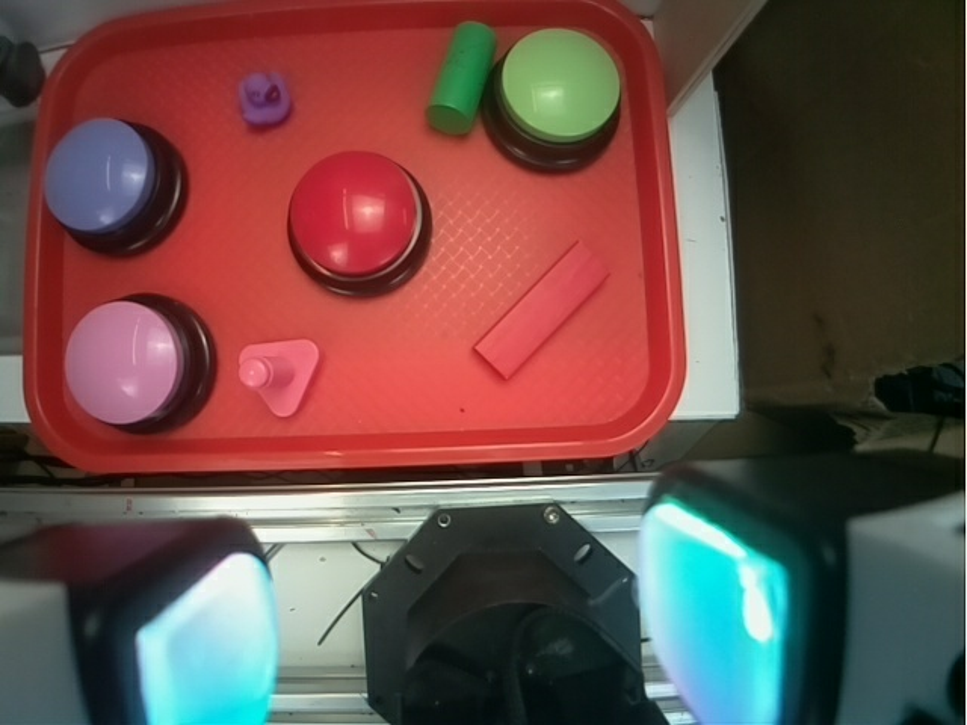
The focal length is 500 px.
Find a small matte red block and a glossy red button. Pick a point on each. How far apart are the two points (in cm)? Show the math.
Small matte red block: at (541, 310), depth ≈ 30.6 cm
Glossy red button: at (357, 221), depth ≈ 27.7 cm
Offset in the image plane ≈ 11.7 cm
Depth offset = 30.6 − 27.7 = 2.9 cm
Straight-line distance = √(offset in the image plane² + depth offset²) = √(11.7² + 2.9²) = 12.1 cm
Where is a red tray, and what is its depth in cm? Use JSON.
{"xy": [653, 227], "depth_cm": 30.7}
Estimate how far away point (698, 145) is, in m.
0.32
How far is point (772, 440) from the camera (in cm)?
31.0
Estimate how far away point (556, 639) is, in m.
0.20
